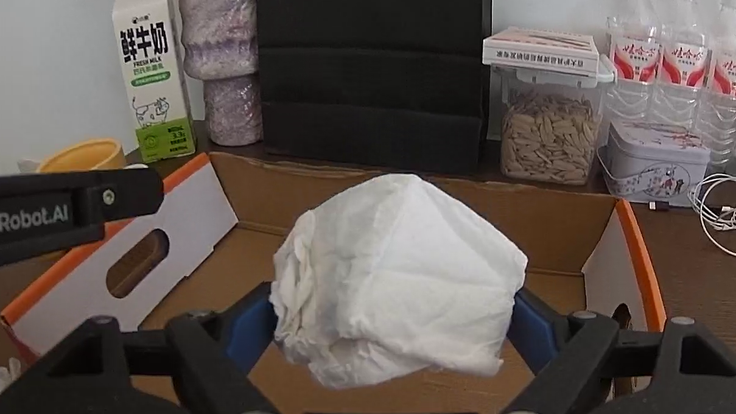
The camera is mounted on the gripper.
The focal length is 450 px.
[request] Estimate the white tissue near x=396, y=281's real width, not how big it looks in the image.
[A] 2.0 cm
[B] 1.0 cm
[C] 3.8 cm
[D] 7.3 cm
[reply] D
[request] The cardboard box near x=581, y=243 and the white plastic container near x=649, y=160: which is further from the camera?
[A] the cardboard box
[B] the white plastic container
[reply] B
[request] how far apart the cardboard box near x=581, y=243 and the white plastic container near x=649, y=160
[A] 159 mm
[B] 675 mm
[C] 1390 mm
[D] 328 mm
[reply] A
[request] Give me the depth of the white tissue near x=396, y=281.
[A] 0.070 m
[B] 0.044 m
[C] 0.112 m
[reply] C
